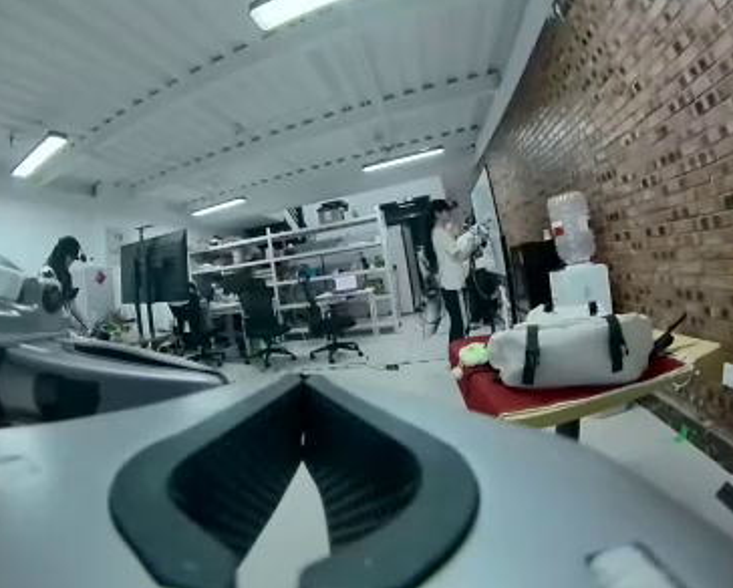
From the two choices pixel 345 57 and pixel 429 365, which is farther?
pixel 429 365

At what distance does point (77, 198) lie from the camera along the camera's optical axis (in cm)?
297.6

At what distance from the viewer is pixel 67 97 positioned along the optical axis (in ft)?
4.89

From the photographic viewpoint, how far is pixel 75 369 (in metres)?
0.09

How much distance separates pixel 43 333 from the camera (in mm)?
109

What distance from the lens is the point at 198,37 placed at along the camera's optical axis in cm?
146.0

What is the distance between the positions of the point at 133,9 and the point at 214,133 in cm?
197.4

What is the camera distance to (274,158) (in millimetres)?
4011

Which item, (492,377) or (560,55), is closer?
(492,377)

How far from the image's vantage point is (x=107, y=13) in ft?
3.10

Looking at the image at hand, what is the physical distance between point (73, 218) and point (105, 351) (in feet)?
15.87

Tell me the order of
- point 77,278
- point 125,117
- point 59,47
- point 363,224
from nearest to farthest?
1. point 59,47
2. point 125,117
3. point 77,278
4. point 363,224

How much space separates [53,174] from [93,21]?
2.51 metres

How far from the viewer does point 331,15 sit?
5.110 ft

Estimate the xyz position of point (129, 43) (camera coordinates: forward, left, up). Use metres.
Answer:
(1.264, 1.649, 1.744)

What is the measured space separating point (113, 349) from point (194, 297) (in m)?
4.01

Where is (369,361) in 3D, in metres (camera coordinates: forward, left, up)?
(3.500, -0.042, -0.762)

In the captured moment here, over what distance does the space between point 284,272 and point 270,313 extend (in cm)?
113.2

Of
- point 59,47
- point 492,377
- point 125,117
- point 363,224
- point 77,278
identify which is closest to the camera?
point 492,377

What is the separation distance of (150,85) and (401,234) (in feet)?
14.65

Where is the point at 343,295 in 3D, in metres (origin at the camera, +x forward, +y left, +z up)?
(4.449, 0.331, -0.020)

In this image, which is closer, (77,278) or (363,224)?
(77,278)

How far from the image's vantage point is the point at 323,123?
10.347 ft
